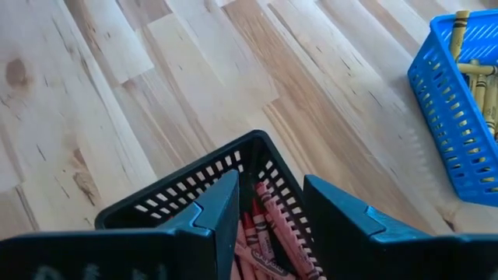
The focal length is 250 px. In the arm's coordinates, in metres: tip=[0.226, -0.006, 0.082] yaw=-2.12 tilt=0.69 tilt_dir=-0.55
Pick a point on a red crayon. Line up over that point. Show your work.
Red crayon: pixel (294, 245)
Where the gripper would land: (268, 200)
Offset right in the image ≈ 0.018 m
Offset up in the image ≈ -0.030 m
Image right, in the arm's axes = (cos(yaw), sin(yaw)) = (cos(-2.12), sin(-2.12)) = (-0.522, -0.853)
Image up, in the arm's axes = (-sin(yaw), cos(yaw)) = (0.853, -0.522)
Move = offset right * image right + offset up * image up = 0.018 * (-0.522, -0.853) + (-0.030) * (0.853, -0.522) = (-0.035, 0.000) m
Target = tip + move = (0.226, -0.006) + (-0.035, 0.000) = (0.191, -0.006) m
Length of the move = sqrt((-0.035)^2 + 0.000^2) = 0.035 m
Lined up to begin with (within 0.02 m)? 0.035 >= 0.02, so no
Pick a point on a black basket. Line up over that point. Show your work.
Black basket: pixel (250, 155)
Where the gripper would land: (268, 200)
Offset right in the image ≈ -0.013 m
Offset up in the image ≈ 0.029 m
Image right, in the arm's axes = (cos(yaw), sin(yaw)) = (cos(-2.12), sin(-2.12)) = (-0.522, -0.853)
Image up, in the arm's axes = (-sin(yaw), cos(yaw)) = (0.853, -0.522)
Move = offset right * image right + offset up * image up = -0.013 * (-0.522, -0.853) + 0.029 * (0.853, -0.522) = (0.032, -0.004) m
Target = tip + move = (0.226, -0.006) + (0.032, -0.004) = (0.258, -0.010) m
Length of the move = sqrt(0.032^2 + (-0.004)^2) = 0.032 m
Lined up to begin with (within 0.02 m)? 0.032 >= 0.02, so no
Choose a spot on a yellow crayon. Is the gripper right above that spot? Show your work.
Yellow crayon: pixel (462, 14)
Where the gripper would land: (268, 200)
Offset right in the image ≈ 0.145 m
Offset up in the image ≈ 0.132 m
Image right, in the arm's axes = (cos(yaw), sin(yaw)) = (cos(-2.12), sin(-2.12)) = (-0.522, -0.853)
Image up, in the arm's axes = (-sin(yaw), cos(yaw)) = (0.853, -0.522)
Move = offset right * image right + offset up * image up = 0.145 * (-0.522, -0.853) + 0.132 * (0.853, -0.522) = (0.037, -0.193) m
Target = tip + move = (0.226, -0.006) + (0.037, -0.193) = (0.263, -0.199) m
Length of the move = sqrt(0.037^2 + (-0.193)^2) = 0.197 m
Lined up (within 0.02 m)? 0.197 >= 0.02, so no
